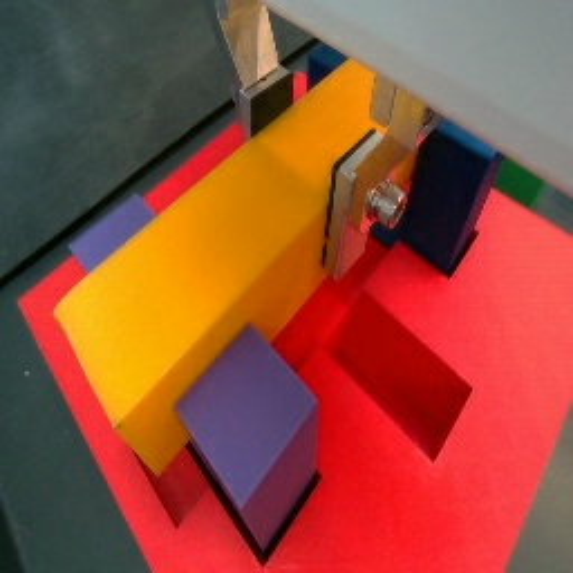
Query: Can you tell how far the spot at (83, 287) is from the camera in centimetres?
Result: 10.1
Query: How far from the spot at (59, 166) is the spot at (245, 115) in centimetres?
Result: 22.8
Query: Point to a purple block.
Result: (251, 426)
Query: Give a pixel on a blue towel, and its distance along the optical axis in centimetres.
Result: not in this picture
